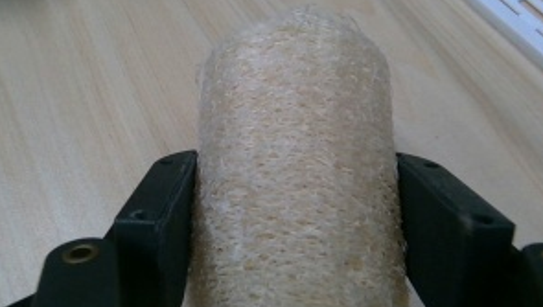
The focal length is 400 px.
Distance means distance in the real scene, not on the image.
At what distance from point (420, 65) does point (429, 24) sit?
23 mm

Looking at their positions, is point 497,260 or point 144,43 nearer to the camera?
point 497,260

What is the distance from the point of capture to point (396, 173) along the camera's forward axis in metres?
0.084

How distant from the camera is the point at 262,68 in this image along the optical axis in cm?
7.3

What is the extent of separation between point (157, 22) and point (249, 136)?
12.7 centimetres

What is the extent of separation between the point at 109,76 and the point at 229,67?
0.104 metres

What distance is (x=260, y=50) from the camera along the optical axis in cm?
7.4

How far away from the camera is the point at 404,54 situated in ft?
0.556

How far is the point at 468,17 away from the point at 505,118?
2.03 inches

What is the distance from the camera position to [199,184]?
0.261ft

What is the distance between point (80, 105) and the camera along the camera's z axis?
0.508 feet

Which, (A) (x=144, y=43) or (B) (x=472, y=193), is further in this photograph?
(A) (x=144, y=43)

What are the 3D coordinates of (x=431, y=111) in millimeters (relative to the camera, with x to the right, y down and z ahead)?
(62, -16, 158)

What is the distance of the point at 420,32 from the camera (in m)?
0.174

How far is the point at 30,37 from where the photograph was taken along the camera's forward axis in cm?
16.9

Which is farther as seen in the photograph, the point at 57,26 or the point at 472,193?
the point at 57,26

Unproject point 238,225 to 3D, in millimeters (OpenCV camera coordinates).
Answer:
(-6, 12, 66)

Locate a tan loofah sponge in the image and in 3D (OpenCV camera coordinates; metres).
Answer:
(297,186), at (0.004, 0.005, 0.066)
